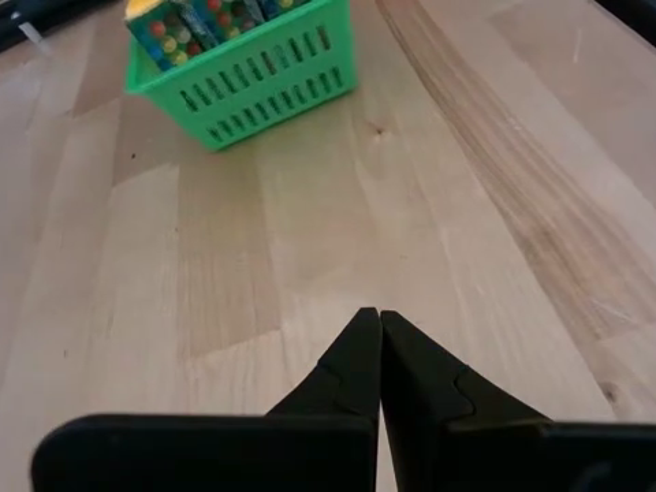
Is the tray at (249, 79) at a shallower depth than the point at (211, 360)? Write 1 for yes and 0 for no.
0
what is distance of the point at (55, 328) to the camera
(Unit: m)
About 0.210 metres.
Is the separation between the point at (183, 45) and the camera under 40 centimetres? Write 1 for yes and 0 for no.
1
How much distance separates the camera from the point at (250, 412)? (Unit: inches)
6.1 inches, roughly.
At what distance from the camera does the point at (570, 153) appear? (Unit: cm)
17.4 centimetres or so.
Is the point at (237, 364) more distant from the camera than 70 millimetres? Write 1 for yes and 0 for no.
1
